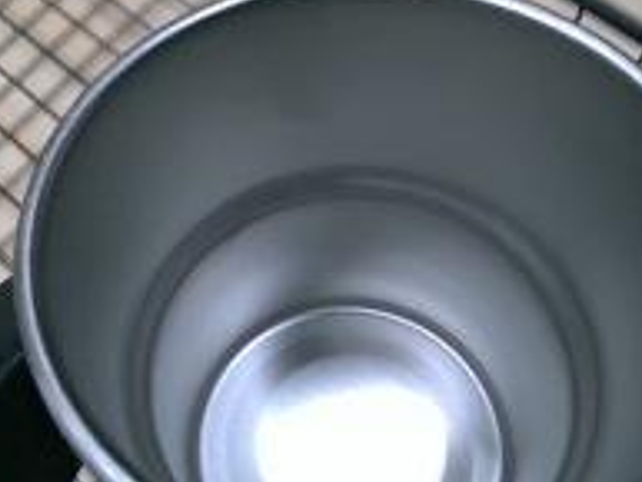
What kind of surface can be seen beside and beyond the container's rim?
a dark wire grid

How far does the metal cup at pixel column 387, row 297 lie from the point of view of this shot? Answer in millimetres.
115 millimeters

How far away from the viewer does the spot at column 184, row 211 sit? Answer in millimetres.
93 millimeters

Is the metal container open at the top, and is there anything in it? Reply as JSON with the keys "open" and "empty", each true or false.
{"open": true, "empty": true}

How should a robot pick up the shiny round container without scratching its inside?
Grip it gently from the outside and keep hard fingertips off the inner wall.

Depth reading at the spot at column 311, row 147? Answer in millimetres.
97 millimeters

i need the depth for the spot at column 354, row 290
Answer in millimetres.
115 millimeters

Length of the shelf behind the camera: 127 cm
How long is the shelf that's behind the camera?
The shelf behind the camera is 127 cm long.

